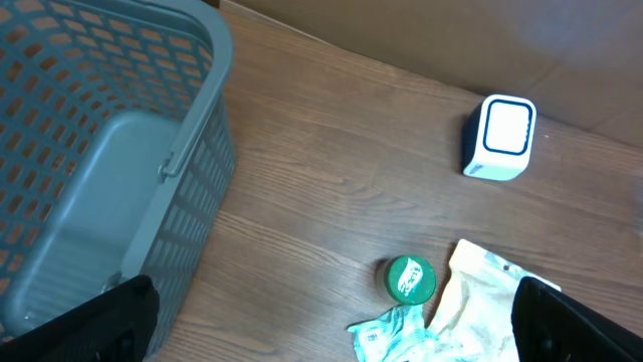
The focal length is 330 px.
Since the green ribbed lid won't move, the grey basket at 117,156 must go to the right in the image to meet it.
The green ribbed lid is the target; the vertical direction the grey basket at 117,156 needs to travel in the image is down.
